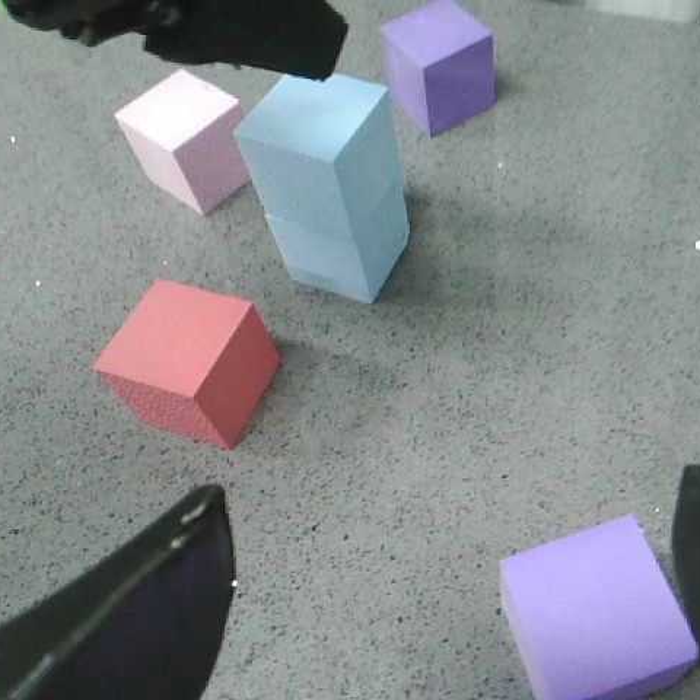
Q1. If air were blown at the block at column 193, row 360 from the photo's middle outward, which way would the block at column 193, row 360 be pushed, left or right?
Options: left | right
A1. left

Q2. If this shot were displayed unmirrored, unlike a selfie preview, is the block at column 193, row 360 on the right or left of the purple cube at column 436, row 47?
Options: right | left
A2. left

